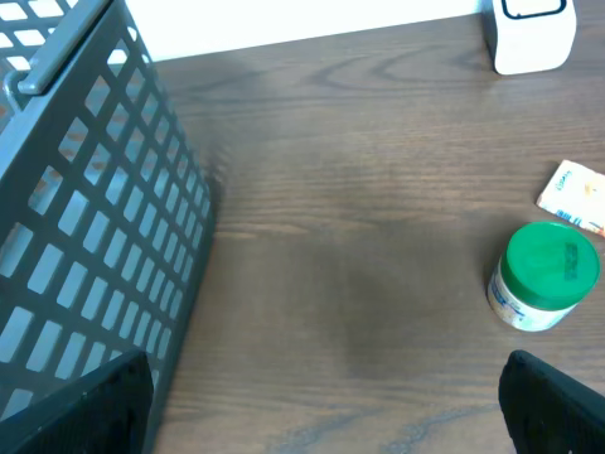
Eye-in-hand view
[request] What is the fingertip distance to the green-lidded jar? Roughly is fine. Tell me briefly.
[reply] The fingertips are 27 cm from the green-lidded jar.
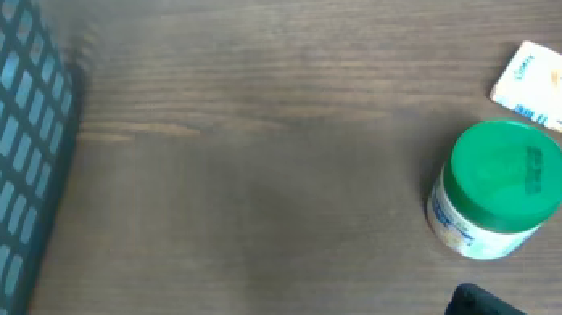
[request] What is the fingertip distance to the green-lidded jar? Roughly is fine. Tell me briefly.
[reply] The fingertips are 27 cm from the green-lidded jar.
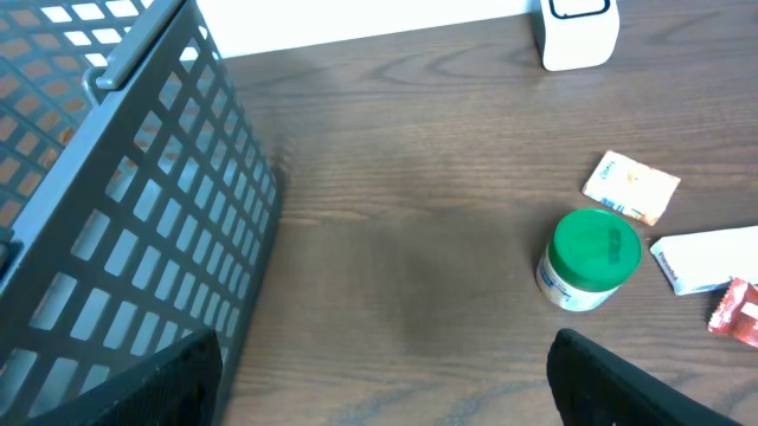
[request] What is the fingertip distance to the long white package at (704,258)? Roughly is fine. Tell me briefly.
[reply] The fingertips are 38 cm from the long white package at (704,258).
